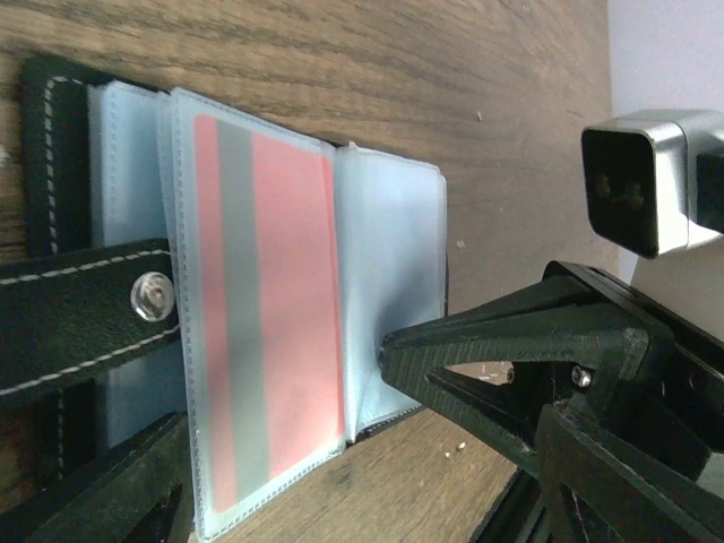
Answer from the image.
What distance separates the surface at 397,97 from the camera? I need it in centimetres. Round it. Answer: 18 centimetres
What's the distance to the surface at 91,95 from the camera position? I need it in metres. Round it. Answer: 0.09 metres
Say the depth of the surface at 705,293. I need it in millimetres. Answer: 141 millimetres
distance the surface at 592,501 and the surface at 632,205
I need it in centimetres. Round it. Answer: 10 centimetres
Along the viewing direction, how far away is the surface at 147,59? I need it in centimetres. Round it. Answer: 10 centimetres
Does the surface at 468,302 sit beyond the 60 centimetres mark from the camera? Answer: Nope
